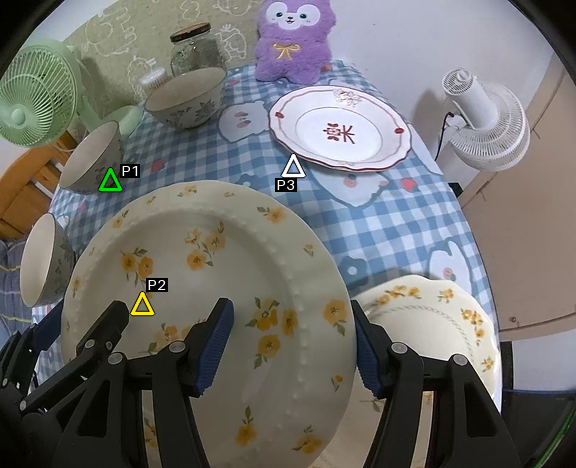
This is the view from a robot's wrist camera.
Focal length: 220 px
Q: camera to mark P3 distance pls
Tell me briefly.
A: 242 millimeters from the camera.
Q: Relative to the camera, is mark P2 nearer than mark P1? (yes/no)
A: Yes.
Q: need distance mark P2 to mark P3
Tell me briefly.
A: Around 207 millimeters, point to point.
